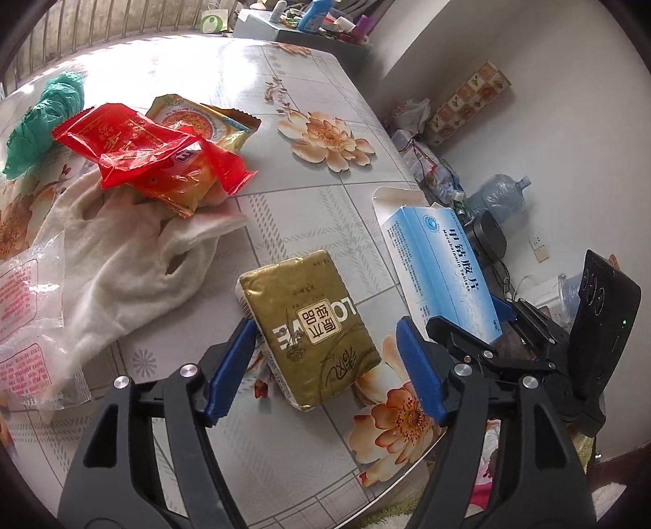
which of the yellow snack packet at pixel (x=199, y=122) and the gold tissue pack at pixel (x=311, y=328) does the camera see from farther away The yellow snack packet
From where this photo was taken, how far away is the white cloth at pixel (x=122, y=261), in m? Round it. Around 0.10 m
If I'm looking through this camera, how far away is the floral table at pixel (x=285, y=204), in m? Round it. Around 0.18 m
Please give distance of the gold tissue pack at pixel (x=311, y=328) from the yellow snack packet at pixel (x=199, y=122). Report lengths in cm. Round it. Around 16 cm
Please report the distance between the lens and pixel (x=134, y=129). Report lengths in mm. Around 114 mm
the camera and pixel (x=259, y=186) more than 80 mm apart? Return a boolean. True
